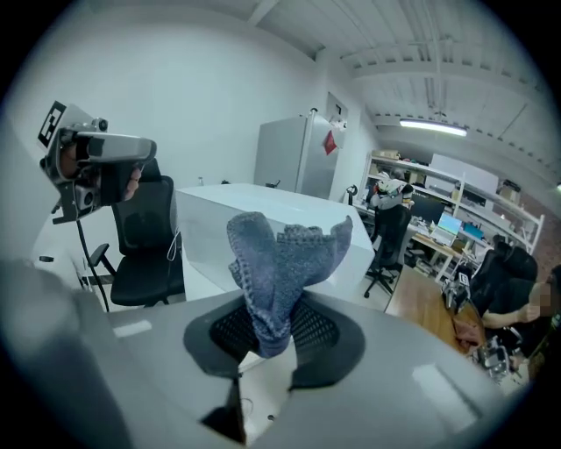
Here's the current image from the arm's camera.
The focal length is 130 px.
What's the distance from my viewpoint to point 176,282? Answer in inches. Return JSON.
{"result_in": 25.1}

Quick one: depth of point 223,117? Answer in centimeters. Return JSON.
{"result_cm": 90.2}

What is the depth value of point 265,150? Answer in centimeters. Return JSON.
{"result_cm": 103.5}

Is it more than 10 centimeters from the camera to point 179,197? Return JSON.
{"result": true}

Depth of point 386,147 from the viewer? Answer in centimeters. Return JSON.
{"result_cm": 278.6}

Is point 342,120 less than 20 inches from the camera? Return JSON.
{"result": false}

